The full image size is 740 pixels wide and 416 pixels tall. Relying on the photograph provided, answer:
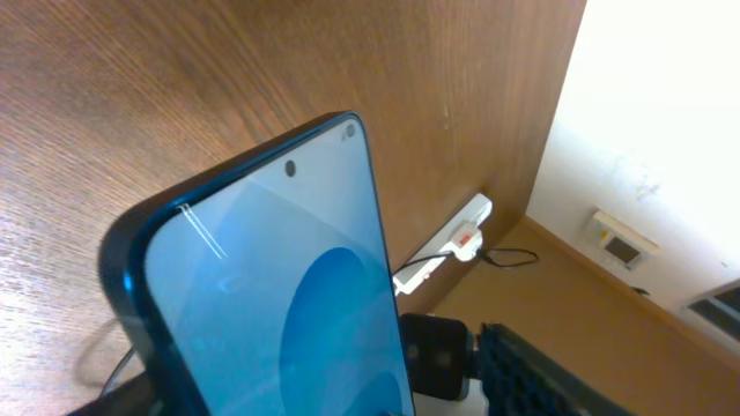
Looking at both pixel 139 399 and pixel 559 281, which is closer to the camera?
pixel 139 399

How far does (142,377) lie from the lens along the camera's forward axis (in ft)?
0.20

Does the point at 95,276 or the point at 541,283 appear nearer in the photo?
the point at 95,276

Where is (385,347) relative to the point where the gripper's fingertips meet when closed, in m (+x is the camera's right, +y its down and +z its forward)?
(0.006, 0.012, 0.027)

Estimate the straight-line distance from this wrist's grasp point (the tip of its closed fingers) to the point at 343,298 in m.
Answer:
0.01

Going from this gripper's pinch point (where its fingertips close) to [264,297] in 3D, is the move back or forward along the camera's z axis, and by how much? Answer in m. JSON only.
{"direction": "back", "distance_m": 0.026}

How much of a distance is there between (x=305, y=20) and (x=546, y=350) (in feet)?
2.89

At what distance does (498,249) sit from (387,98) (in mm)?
783

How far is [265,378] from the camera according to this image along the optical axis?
7.1cm

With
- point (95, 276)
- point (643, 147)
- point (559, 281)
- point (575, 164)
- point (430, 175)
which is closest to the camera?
point (95, 276)

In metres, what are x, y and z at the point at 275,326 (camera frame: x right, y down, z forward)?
(-0.018, 0.023, 0.073)

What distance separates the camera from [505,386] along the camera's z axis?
8.5cm

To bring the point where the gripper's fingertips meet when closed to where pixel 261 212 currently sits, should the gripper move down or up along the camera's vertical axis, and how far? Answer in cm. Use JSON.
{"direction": "up", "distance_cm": 3.3}

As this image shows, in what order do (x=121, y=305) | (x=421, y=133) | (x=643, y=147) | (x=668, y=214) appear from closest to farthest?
(x=121, y=305) → (x=421, y=133) → (x=643, y=147) → (x=668, y=214)

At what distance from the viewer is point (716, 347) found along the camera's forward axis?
78.4cm

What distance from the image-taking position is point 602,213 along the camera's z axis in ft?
2.41

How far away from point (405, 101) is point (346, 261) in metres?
0.27

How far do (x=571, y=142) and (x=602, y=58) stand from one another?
191 mm

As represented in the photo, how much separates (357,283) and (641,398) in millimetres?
941

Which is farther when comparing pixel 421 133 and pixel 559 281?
pixel 559 281

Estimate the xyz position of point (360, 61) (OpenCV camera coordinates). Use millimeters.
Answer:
(-8, -106, 270)

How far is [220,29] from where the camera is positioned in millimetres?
191

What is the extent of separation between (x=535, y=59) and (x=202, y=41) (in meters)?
0.41

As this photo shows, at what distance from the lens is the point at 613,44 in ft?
1.54

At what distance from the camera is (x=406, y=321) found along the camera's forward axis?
0.22 m

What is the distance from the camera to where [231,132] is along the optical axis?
0.764 ft

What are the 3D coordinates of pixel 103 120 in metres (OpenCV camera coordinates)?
(-0.129, -0.043, 0.180)
